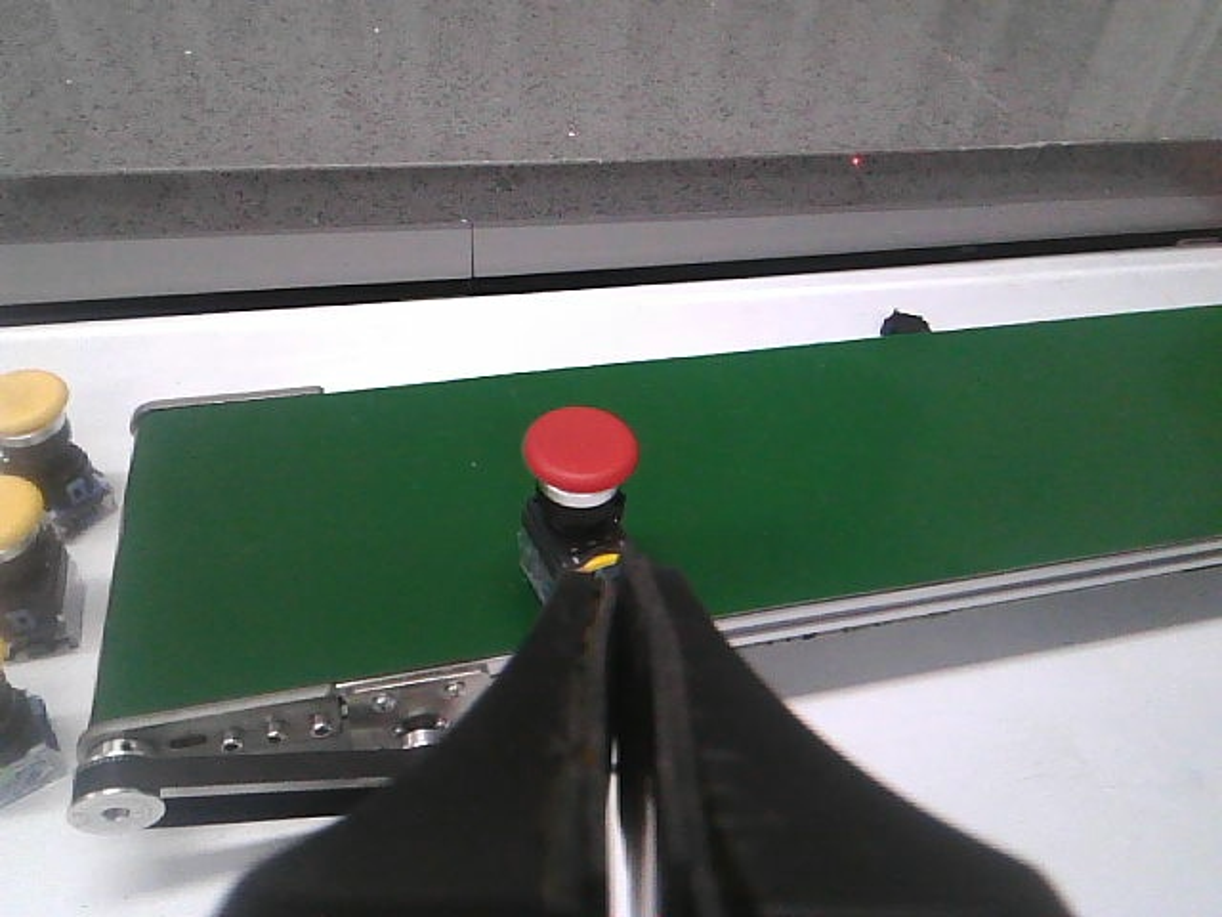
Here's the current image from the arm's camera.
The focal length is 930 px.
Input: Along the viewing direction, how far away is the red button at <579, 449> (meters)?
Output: approx. 0.307 meters
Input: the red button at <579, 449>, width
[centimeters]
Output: approx. 3.7 centimeters
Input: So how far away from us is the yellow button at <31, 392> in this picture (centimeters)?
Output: approx. 39.9 centimeters
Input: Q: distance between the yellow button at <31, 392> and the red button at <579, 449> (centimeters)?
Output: approx. 25.3 centimeters
